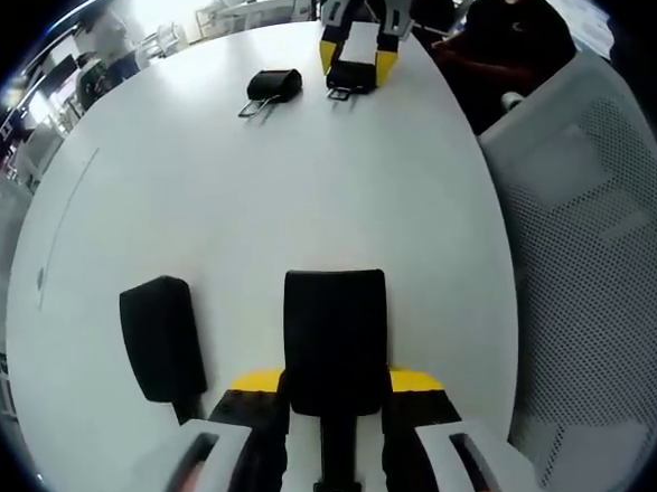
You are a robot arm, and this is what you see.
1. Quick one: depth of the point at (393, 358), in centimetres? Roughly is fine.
12 centimetres
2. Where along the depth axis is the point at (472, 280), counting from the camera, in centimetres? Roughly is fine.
14 centimetres
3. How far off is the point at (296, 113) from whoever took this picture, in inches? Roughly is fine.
8 inches
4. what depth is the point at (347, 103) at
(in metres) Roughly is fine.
0.21 metres
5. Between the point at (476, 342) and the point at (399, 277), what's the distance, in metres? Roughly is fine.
0.07 metres
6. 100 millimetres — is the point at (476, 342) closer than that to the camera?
nope
